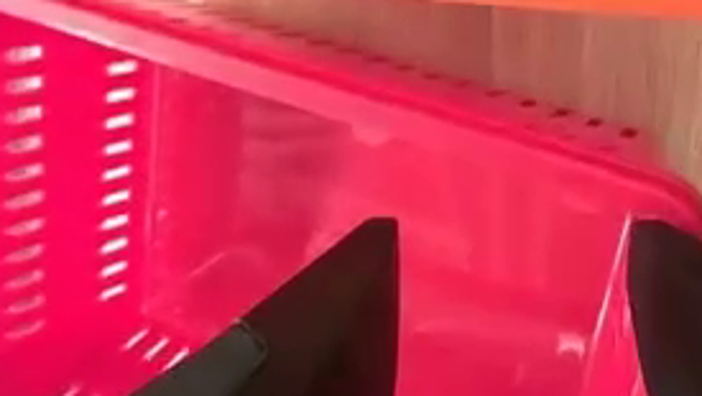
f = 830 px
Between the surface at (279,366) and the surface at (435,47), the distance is 13.9 cm.
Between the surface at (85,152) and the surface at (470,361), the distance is 11.6 cm.
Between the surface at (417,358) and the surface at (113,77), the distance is 11.2 cm.
